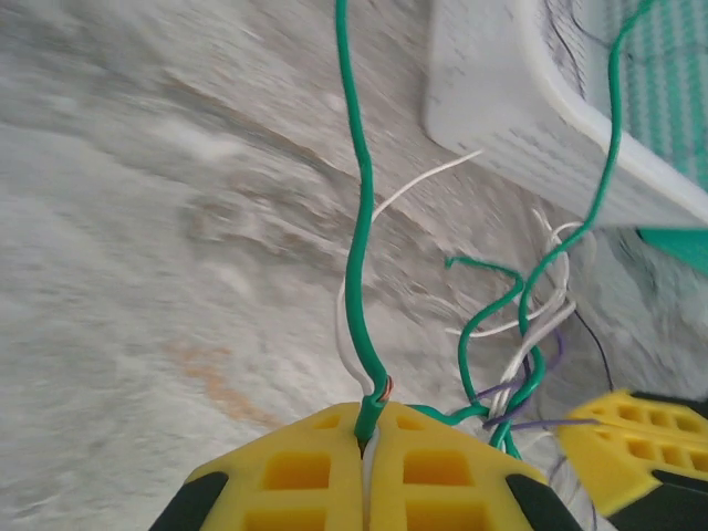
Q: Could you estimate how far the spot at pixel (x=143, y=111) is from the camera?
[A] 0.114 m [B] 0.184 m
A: B
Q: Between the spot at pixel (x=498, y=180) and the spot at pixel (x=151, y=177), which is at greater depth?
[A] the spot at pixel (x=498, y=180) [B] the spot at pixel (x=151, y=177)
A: A
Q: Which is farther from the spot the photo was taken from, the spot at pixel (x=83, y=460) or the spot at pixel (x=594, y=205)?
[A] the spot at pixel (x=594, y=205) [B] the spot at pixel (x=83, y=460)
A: A
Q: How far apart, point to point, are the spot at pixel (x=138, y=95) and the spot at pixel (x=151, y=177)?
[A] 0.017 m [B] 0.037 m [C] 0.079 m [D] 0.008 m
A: B
